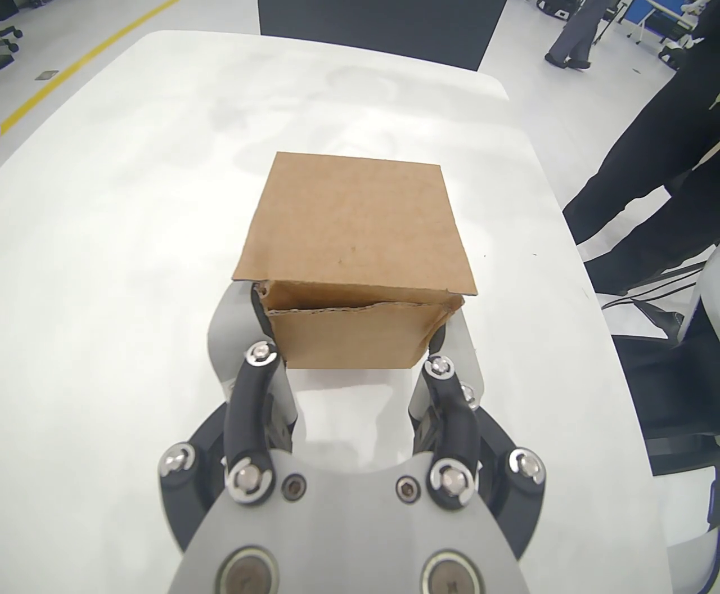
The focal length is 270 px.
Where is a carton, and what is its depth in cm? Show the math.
Location: (351, 235)
Opposite edges: (240, 257), (472, 273)
Apparent span = sqrt((472 - 240)^2 + (273 - 257)^2) = 233 px
Physical span: about 8.1 cm
Distance = focal length * physical span / apparent span = 270 * 8.1 / 233 = 9.4 cm
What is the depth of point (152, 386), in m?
0.166
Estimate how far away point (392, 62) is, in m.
0.414
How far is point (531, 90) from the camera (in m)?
2.112
